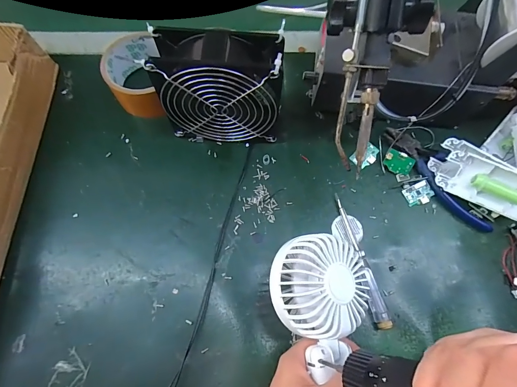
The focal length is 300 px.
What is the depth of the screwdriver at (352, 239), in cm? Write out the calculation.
Edge pixels: (335, 199), (393, 325)
Actual size across the view ~ 14.4 cm
Size in the image = sqrt((393 - 335)**2 + (325 - 199)**2) = 139 px
Distance = focal length * actual size / size in the image = 300 * 14.4 / 139 = 31.1 cm
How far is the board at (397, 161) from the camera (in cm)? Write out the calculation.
Edge pixels: (385, 155), (411, 169)
Actual size across the view ~ 3.4 cm
Size in the image = sqrt((411 - 385)**2 + (169 - 155)**2) = 30 px
Distance = focal length * actual size / size in the image = 300 * 3.4 / 30 = 34.0 cm
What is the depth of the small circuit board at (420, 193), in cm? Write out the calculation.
Edge pixels: (406, 200), (430, 188)
Actual size across the view ~ 3.1 cm
Size in the image = sqrt((430 - 406)**2 + (200 - 188)**2) = 27 px
Distance = focal length * actual size / size in the image = 300 * 3.1 / 27 = 34.4 cm
